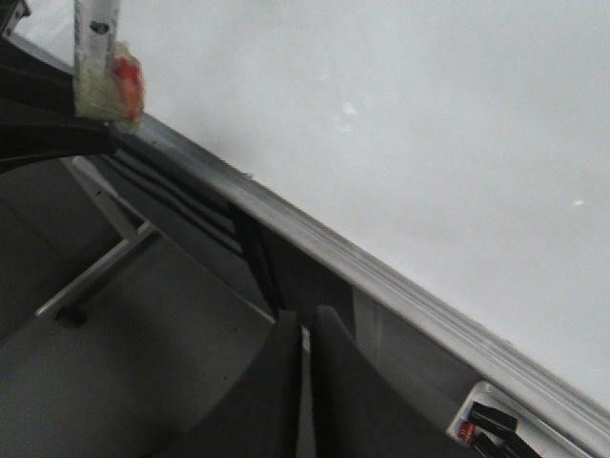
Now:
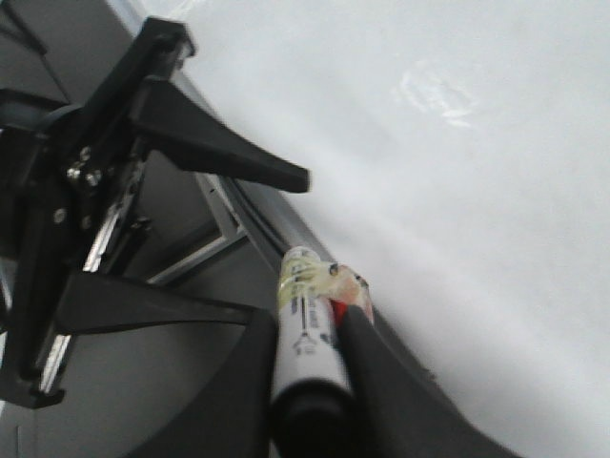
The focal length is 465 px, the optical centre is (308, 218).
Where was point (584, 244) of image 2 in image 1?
[313, 21]
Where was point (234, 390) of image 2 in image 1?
on the gripper
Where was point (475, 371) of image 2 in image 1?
[273, 156]
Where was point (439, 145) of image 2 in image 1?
out of view
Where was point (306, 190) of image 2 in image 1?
moved
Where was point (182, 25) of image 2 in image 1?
moved
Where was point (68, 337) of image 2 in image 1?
moved
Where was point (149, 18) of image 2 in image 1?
moved
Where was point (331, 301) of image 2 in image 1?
moved
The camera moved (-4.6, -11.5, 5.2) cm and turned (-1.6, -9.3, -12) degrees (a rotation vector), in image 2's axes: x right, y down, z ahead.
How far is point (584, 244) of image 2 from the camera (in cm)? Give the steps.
Match in image 1: (313, 21)
Lens distortion: small
Without the rotation = (313, 21) rotated by (1.6, 9.3, 12) degrees = (433, 15)
Disparity in y = 15 - 244 = -229 px
Pixels from centre = 15 - 218 = -203 px
Depth = (focal length * move down - pixels from centre * move ahead) / disparity = (465 * (-11.5) - (-203) * 5.2) / (-229) = (-5347.5 - (-1055.6)) / (-229) = -4291.9 / (-229) = 18.7 cm
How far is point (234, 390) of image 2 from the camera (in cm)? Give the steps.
Match in image 1: it moves with the camera, so can't triangulate
Depth ≈ 7.7 cm
